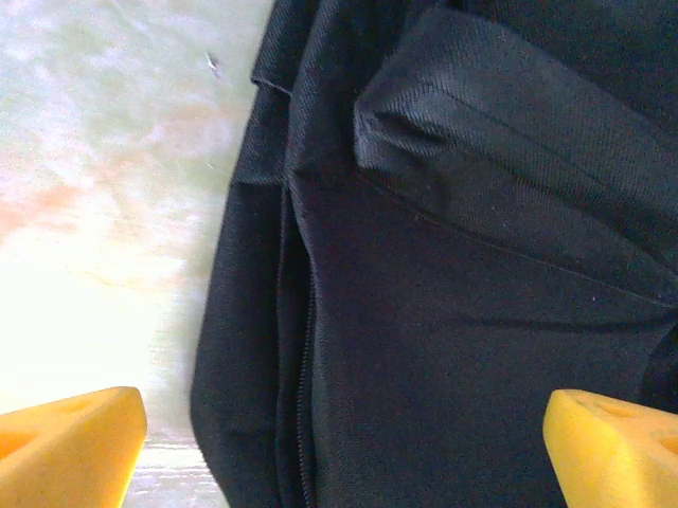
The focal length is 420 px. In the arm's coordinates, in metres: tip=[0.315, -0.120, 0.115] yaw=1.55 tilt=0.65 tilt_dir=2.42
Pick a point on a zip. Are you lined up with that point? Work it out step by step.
Zip: at (304, 380)
Going straight down, the gripper lands at: (253, 319)
Gap right in the image ≈ 0.021 m
Gap up in the image ≈ -0.027 m
Image right, in the arm's axes = (cos(yaw), sin(yaw)) = (cos(1.55), sin(1.55)) = (0.021, 1.000)
Image up, in the arm's axes = (-sin(yaw), cos(yaw)) = (-1.000, 0.021)
Move = gap right × image right + gap up × image up = 0.021 × (0.021, 1.000) + (-0.027) × (-1.000, 0.021) = (0.027, 0.020) m
Goal = tip + move = (0.315, -0.120) + (0.027, 0.020) = (0.342, -0.100) m
Length of the move = √(0.027² + 0.020²) = 0.034 m
Lined up (within 0.02 m)? 0.034 ≥ 0.02, so no
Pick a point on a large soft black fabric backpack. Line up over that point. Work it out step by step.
Large soft black fabric backpack: at (448, 249)
Going straight down, the gripper lands at: (253, 319)
Gap right in the image ≈ 0.086 m
Gap up in the image ≈ 0.030 m
Image right, in the arm's axes = (cos(yaw), sin(yaw)) = (cos(1.55), sin(1.55)) = (0.021, 1.000)
Image up, in the arm's axes = (-sin(yaw), cos(yaw)) = (-1.000, 0.021)
Move = gap right × image right + gap up × image up = 0.086 × (0.021, 1.000) + 0.030 × (-1.000, 0.021) = (-0.028, 0.087) m
Goal = tip + move = (0.315, -0.120) + (-0.028, 0.087) = (0.287, -0.033) m
Length of the move = √((-0.028)² + 0.087²) = 0.091 m
Lined up before moving (within 0.02 m)? 0.091 ≥ 0.02, so no
